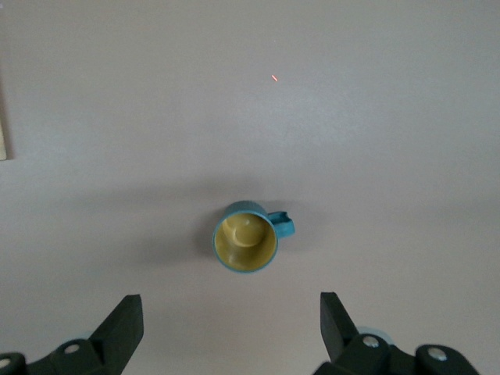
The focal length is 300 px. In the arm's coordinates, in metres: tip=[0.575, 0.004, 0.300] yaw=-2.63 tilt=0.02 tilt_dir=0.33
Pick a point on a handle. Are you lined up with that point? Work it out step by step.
Handle: at (283, 226)
Going straight down, the gripper lands at: (247, 205)
Offset right in the image ≈ 0.049 m
Offset up in the image ≈ -0.014 m
Image right, in the arm's axes = (cos(yaw), sin(yaw)) = (cos(-2.63), sin(-2.63)) = (-0.872, -0.490)
Image up, in the arm's axes = (-sin(yaw), cos(yaw)) = (0.490, -0.872)
Move = offset right · image right + offset up · image up = 0.049 · (-0.872, -0.490) + (-0.014) · (0.490, -0.872) = (-0.050, -0.012) m
Target = tip + move = (0.575, 0.004) + (-0.050, -0.012) = (0.525, -0.008) m
Length of the move = √((-0.050)² + (-0.012)²) = 0.051 m
Lined up (within 0.02 m)? 0.051 ≥ 0.02, so no
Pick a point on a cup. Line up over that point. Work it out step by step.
Cup: at (247, 233)
Going straight down, the gripper lands at: (247, 205)
Offset right in the image ≈ 0.000 m
Offset up in the image ≈ -0.045 m
Image right, in the arm's axes = (cos(yaw), sin(yaw)) = (cos(-2.63), sin(-2.63)) = (-0.872, -0.490)
Image up, in the arm's axes = (-sin(yaw), cos(yaw)) = (0.490, -0.872)
Move = offset right · image right + offset up · image up = 0.000 · (-0.872, -0.490) + (-0.045) · (0.490, -0.872) = (-0.022, 0.039) m
Target = tip + move = (0.575, 0.004) + (-0.022, 0.039) = (0.553, 0.043) m
Length of the move = √((-0.022)² + 0.039²) = 0.045 m
Lined up before the move (within 0.02 m)? 0.045 ≥ 0.02, so no
